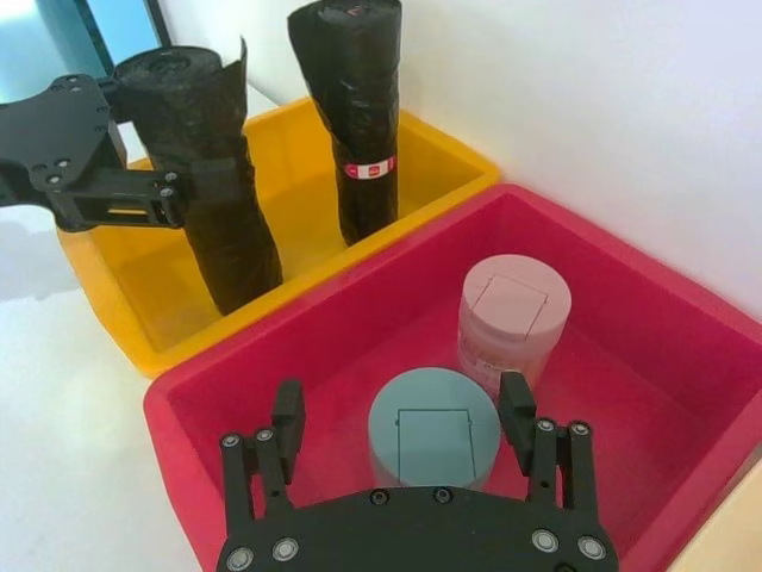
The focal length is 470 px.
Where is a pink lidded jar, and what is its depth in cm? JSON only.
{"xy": [513, 312], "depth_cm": 20.7}
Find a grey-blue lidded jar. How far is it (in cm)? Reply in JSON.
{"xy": [432, 445], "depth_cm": 16.6}
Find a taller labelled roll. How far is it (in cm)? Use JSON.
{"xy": [357, 107], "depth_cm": 25.7}
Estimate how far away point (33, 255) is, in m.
0.36
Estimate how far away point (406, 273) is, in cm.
26.8
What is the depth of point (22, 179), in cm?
19.4
